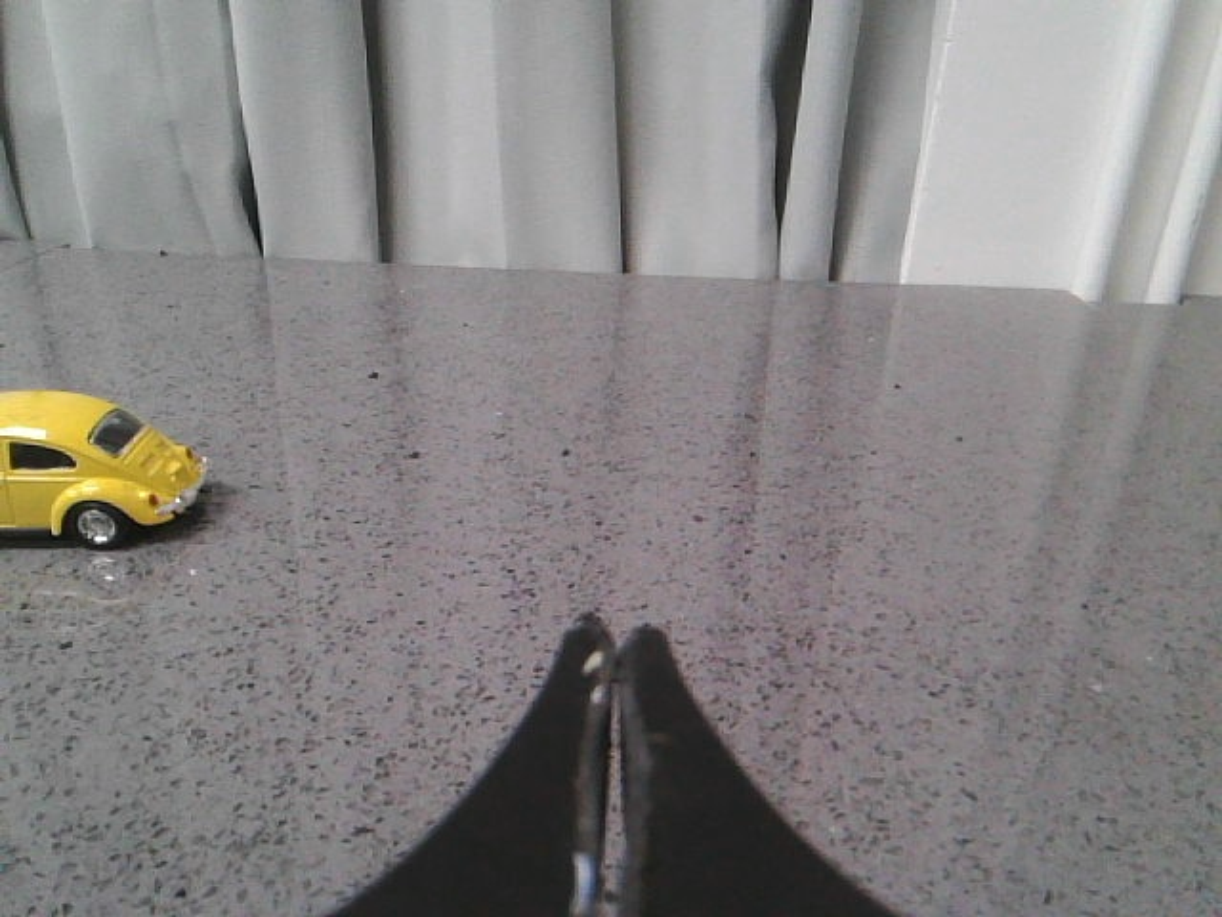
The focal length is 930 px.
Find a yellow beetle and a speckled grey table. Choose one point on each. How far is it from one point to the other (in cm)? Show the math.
Yellow beetle: at (88, 490), depth ≈ 29.9 cm
Speckled grey table: at (860, 533), depth ≈ 33.2 cm
Gap across the image ≈ 25.4 cm
Depth gap = 33.2 - 29.9 = 3.3 cm
Distance = √(gap across the image² + depth gap²) = √(25.4² + 3.3²) = 25.6 cm
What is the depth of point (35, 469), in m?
0.298
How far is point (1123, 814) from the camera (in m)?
0.218
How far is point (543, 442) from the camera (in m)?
0.392
